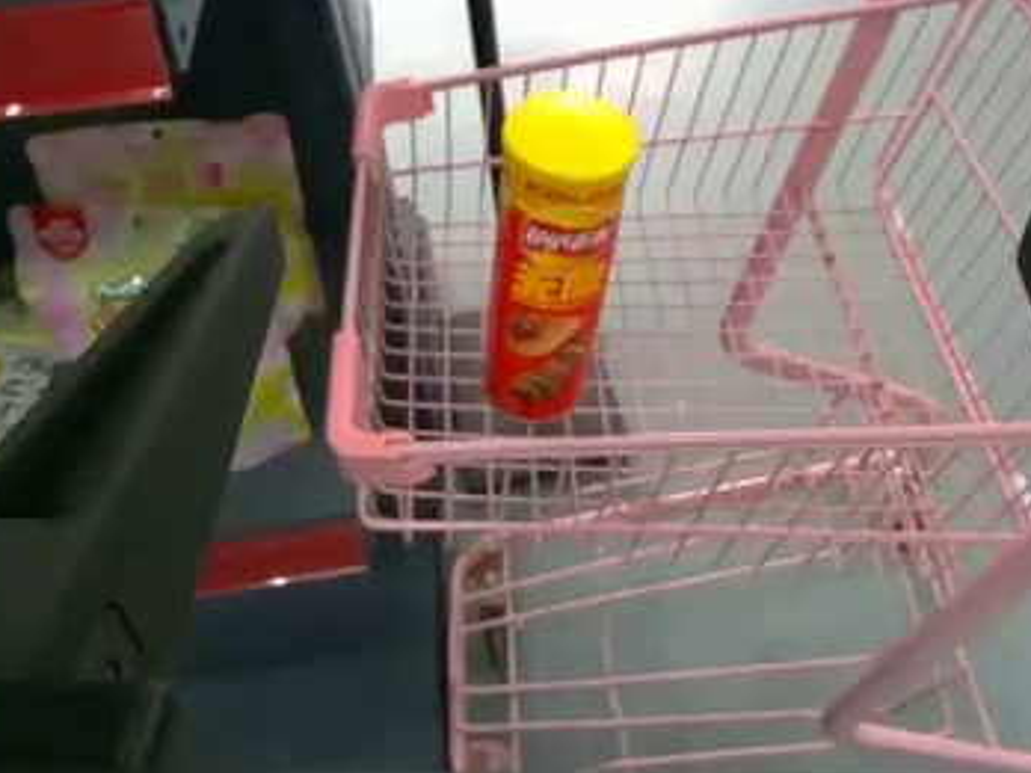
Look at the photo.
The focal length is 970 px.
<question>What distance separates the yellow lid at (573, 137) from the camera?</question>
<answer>48.4 cm.</answer>
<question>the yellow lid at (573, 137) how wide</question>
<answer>6.5 cm.</answer>
